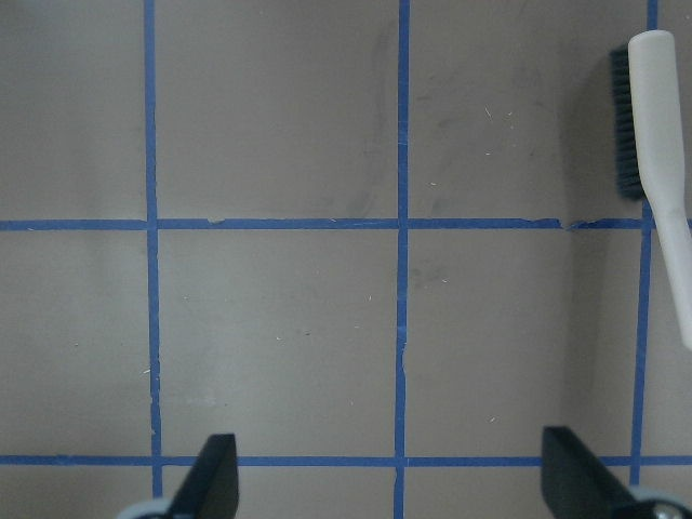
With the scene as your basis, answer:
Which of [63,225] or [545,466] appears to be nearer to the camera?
[545,466]

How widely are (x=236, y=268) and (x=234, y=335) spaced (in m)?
0.066

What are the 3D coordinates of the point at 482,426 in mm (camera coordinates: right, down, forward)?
(134, 164, 498)

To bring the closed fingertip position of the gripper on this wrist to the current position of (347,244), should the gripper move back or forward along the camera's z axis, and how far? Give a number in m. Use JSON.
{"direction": "forward", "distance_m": 0.326}

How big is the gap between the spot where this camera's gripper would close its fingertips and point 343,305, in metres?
0.331

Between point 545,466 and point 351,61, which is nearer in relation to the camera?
point 545,466

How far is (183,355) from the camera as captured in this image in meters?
0.496

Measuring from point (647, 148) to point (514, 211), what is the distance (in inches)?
4.75

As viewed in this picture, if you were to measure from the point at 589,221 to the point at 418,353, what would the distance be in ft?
0.682

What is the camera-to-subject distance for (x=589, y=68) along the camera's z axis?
471 mm

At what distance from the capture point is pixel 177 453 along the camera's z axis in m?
0.504

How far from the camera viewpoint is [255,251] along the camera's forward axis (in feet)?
1.598

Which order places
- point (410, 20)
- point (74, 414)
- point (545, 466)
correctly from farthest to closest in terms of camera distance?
point (74, 414)
point (410, 20)
point (545, 466)

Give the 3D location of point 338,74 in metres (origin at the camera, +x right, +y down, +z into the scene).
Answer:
(-0.008, -0.177, 0.474)

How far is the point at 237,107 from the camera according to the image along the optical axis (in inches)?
18.78

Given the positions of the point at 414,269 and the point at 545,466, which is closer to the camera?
the point at 545,466

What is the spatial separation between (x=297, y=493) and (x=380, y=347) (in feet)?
0.563

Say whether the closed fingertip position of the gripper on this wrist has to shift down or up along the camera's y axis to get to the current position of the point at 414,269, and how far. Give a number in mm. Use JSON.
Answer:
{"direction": "up", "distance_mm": 50}

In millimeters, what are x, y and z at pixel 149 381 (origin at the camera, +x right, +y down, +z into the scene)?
(-196, 119, 498)

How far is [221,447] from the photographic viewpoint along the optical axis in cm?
13.5

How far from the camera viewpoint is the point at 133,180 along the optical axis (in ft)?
1.585

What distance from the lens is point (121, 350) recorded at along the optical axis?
1.628 feet

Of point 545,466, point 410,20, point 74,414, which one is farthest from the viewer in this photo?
point 74,414

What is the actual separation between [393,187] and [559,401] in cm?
26.8

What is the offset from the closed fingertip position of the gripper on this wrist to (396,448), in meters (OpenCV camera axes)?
(0.037, 0.129, 0.341)

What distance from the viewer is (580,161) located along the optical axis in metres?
0.478

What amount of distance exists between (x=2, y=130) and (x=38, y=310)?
0.583 feet
